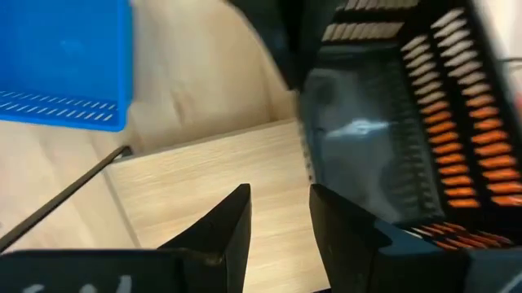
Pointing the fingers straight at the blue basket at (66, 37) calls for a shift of 17.9cm to the left and 6.6cm up.
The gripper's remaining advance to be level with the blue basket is 15.2cm.
